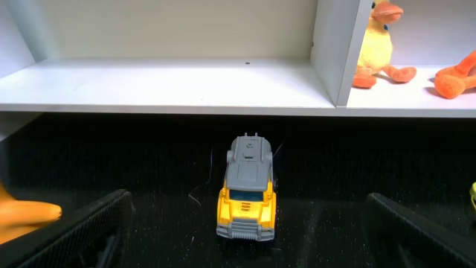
Splitting the picture with one vertical line so the orange toy located at x=455, y=79 and the yellow toy located at x=247, y=197 land on different sides, which side gets the orange toy located at x=455, y=79: right or left?
A: left
B: right
-> B
Cutting the photo along a vertical line between the yellow toy located at x=247, y=197 and the orange toy located at x=455, y=79, which half, left or right, would the orange toy located at x=455, y=79 end up in?
A: right
B: left
-> A
Would pulling the duck plush located at x=385, y=13 to the right bring it closer to the centre of the photo?
A: no
B: yes
-> A
